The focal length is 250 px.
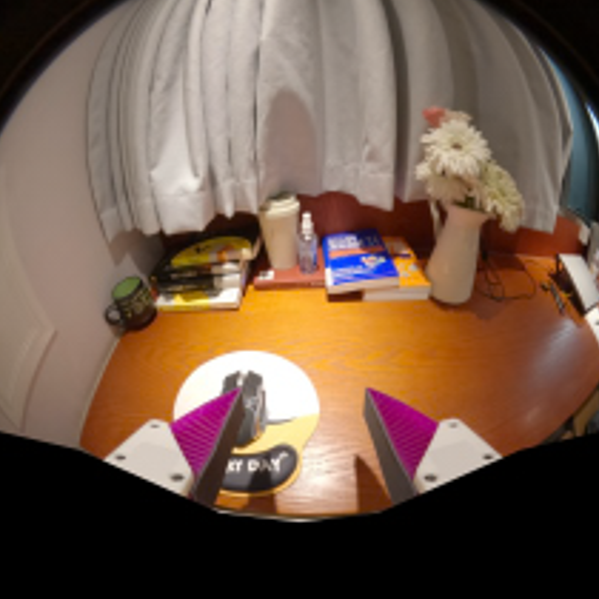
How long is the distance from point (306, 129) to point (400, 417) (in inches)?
18.63

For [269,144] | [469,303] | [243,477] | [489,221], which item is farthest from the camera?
[489,221]

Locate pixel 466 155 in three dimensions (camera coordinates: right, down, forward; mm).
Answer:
(247, -212, 256)

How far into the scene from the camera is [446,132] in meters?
0.275

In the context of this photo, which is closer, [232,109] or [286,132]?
[232,109]

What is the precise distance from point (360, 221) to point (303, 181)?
20.1cm

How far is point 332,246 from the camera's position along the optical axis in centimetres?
59.2

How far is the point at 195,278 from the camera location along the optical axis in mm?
526

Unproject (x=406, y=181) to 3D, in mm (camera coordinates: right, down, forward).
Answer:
(222, -245, 442)

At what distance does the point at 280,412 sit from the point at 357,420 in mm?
113

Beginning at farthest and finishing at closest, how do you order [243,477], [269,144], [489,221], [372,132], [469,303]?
[489,221]
[469,303]
[269,144]
[372,132]
[243,477]

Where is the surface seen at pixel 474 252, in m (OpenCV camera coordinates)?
(0.358, -0.095, 0.410)

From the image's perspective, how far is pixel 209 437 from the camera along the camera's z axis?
0.318 ft

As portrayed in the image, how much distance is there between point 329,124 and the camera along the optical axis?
17.59 inches

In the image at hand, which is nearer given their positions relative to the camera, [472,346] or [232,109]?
[232,109]

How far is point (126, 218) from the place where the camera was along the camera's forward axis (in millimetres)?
433

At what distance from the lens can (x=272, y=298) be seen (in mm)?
539

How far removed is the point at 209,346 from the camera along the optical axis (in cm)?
44.8

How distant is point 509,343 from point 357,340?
0.340 m

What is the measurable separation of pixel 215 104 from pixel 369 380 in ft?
1.689

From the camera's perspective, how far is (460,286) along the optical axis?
44.6 centimetres

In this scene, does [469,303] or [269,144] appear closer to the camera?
[269,144]

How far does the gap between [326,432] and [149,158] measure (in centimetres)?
52.6
